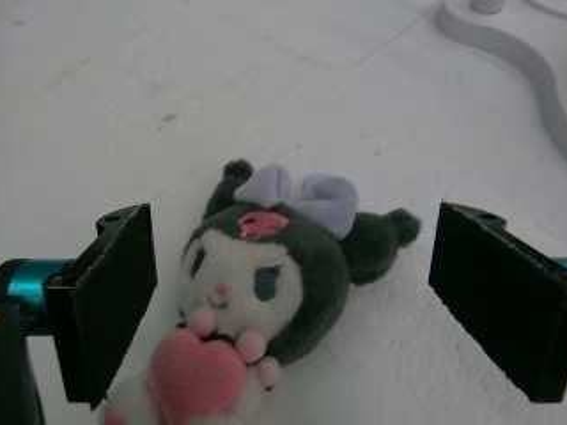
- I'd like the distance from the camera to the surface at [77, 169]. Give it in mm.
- I'd estimate 212 millimeters.
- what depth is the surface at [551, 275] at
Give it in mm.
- It's 74 millimeters away.
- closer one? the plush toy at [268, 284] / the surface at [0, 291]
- Should be the surface at [0, 291].
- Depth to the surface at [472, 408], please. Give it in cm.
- Close to 15.0 centimeters.
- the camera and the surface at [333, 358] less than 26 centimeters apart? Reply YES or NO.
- YES
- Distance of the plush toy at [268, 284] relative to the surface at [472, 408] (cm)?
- 9.5 centimeters
